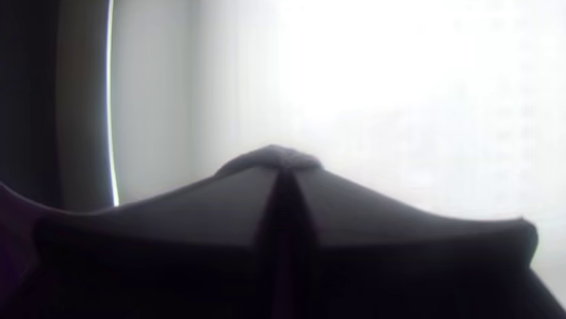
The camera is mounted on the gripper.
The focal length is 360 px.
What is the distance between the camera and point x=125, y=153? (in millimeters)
1417 millimeters
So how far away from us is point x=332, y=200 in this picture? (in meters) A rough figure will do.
0.06 meters
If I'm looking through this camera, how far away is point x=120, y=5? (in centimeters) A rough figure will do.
134 centimeters
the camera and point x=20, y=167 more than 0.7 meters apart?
Yes
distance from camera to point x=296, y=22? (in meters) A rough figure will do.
0.98 meters
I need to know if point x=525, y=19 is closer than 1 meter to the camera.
Yes
